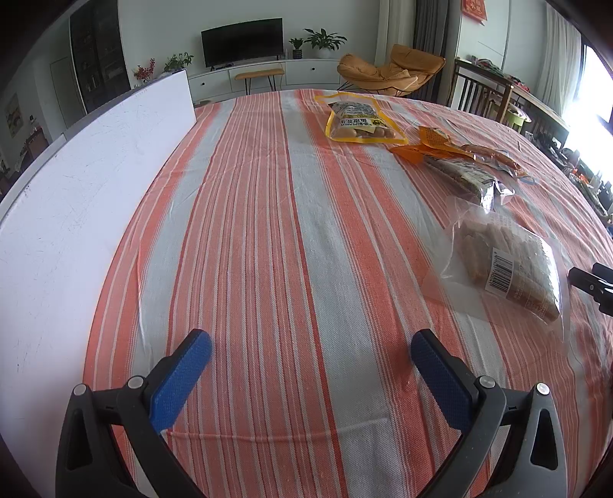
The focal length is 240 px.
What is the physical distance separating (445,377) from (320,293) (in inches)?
2.94

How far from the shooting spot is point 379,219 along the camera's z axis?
0.513 feet

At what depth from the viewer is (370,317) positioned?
115 millimetres

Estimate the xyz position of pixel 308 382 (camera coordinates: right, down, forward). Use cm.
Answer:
(0.0, 5.4, 9.6)

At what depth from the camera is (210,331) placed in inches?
4.34

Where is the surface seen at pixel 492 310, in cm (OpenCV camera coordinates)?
(11.4, 3.0, 11.3)

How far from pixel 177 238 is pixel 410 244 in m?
0.159

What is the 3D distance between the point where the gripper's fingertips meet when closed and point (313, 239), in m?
0.051

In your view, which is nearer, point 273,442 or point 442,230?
point 273,442

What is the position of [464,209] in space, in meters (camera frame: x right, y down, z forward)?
(0.126, -0.043, 0.159)

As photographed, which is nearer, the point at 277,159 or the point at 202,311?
the point at 202,311

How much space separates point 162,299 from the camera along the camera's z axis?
0.120 m

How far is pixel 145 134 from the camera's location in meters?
0.168

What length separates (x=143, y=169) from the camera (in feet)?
0.575

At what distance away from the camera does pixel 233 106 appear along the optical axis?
0.330 m

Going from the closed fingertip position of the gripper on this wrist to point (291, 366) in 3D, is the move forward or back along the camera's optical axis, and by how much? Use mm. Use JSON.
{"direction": "back", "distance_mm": 30}

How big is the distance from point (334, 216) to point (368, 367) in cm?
9.9

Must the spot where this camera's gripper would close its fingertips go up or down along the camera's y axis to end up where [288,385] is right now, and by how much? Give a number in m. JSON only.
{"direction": "down", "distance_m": 0.020}

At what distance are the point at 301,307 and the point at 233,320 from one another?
3.6cm

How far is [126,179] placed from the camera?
0.494 feet

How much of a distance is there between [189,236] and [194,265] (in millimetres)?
27

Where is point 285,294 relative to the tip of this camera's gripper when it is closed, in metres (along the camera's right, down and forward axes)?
(-0.012, -0.018, -0.007)

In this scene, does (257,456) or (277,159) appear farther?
(277,159)

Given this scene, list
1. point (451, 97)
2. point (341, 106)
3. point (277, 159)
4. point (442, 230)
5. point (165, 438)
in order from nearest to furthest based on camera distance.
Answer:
point (165, 438) < point (442, 230) < point (277, 159) < point (341, 106) < point (451, 97)

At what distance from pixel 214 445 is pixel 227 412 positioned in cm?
1.9

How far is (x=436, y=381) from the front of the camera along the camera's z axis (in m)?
0.076

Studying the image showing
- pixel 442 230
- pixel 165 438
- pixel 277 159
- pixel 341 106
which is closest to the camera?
pixel 165 438
